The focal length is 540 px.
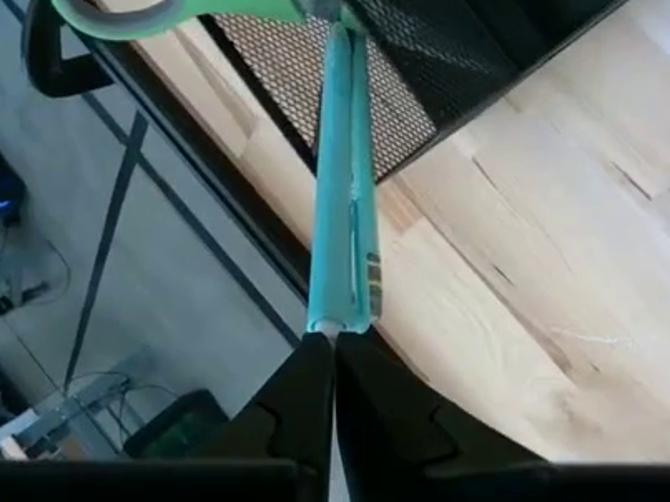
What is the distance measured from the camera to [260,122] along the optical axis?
1.149 feet

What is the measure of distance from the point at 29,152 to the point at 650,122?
3.029m

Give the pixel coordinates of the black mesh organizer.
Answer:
(416, 45)

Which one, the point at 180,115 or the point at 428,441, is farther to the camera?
the point at 180,115

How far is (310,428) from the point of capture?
0.218ft

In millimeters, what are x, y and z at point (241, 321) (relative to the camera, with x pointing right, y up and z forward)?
(-369, -278, 2089)

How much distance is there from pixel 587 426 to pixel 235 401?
2299 millimetres

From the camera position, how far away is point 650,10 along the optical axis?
0.674 feet

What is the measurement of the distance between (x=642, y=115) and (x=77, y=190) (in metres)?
2.689

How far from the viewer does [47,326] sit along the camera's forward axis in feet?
12.083

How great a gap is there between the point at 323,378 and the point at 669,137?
0.199m

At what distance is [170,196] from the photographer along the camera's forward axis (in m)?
2.022

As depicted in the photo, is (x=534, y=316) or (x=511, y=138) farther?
(x=534, y=316)

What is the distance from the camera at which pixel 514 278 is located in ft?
0.947

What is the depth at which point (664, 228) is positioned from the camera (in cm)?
23.6

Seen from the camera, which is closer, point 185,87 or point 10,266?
point 185,87

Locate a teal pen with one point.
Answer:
(343, 178)

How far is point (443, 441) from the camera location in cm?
6.4

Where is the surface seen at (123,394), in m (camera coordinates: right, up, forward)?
(-1.171, -0.797, 2.863)
